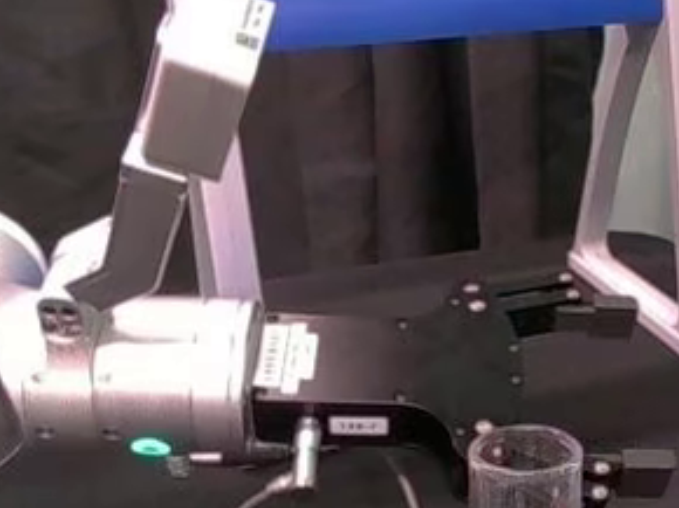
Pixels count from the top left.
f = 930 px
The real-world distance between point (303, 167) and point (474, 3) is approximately 0.65 meters.
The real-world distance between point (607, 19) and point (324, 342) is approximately 0.30 meters.
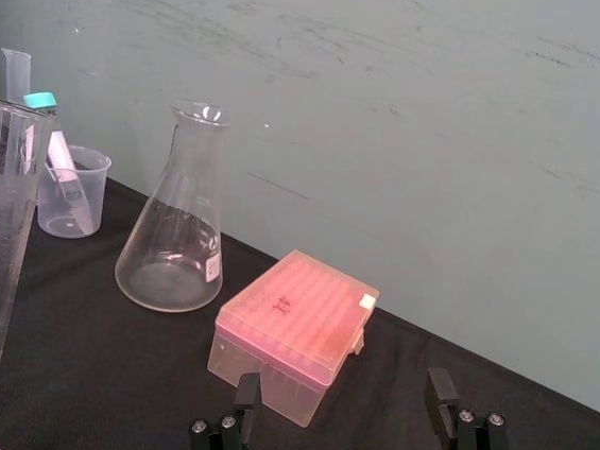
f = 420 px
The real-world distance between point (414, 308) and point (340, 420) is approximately 0.45 meters.
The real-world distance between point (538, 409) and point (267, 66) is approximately 0.59 meters.
